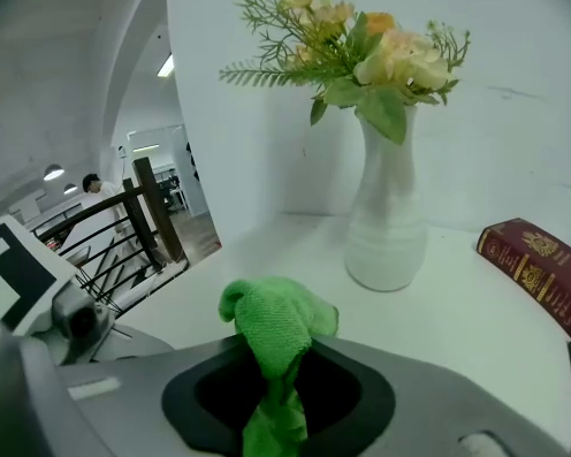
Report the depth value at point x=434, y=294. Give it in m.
0.165 m
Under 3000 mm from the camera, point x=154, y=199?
Yes
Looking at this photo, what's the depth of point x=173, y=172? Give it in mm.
4625 mm
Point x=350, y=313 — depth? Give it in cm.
17.2 cm
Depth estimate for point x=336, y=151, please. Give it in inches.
15.1 in
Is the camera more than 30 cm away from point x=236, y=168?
Yes
